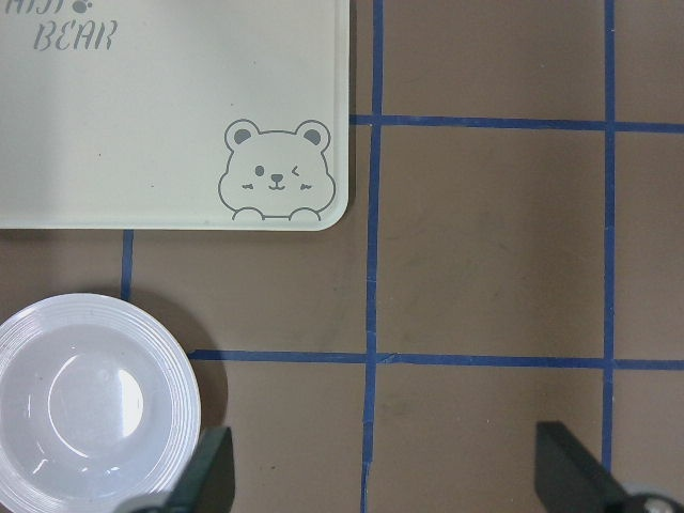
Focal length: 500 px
Operator: Find which of the point at (232, 32) and the point at (591, 488) lies farther from the camera.
a) the point at (232, 32)
b) the point at (591, 488)
Robot: a
Operator: What is the true 3D distance from the point at (87, 162) to the point at (200, 93)?
a) 0.39 m
b) 0.13 m
c) 0.23 m
Robot: b
Operator: From the camera, how far is the point at (223, 98)?
a) 0.50 m
b) 0.92 m
Robot: a
Operator: Given 1.1 m, is the point at (170, 99) nearer the camera than that?
a) No
b) Yes
Robot: b
Operator: Please report the distance between the lens and the point at (87, 162).
a) 0.50 m
b) 0.35 m
Robot: a
Operator: Say the depth of the point at (200, 93).
a) 0.50 m
b) 0.24 m
c) 1.04 m
Robot: a
Operator: How much is the distance from the point at (261, 105) to the point at (591, 488)?
a) 0.22 m
b) 0.10 m
c) 0.99 m
d) 0.46 m
Robot: d
